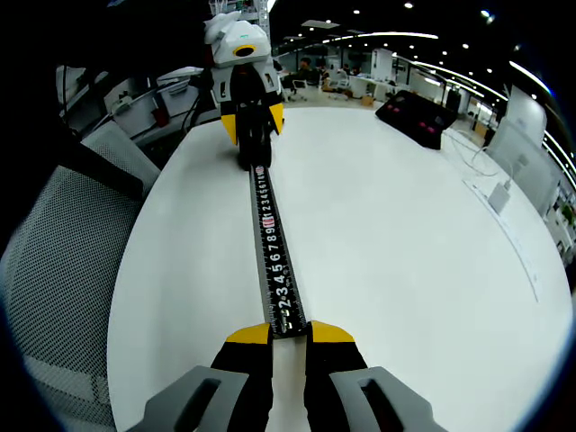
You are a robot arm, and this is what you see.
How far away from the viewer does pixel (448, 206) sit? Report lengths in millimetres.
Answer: 198
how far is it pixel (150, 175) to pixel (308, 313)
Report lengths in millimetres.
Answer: 365
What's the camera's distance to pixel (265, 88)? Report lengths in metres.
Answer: 0.219
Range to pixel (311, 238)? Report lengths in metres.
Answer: 0.173
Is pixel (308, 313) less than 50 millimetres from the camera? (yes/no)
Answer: No
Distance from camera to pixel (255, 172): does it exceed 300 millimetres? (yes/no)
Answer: No
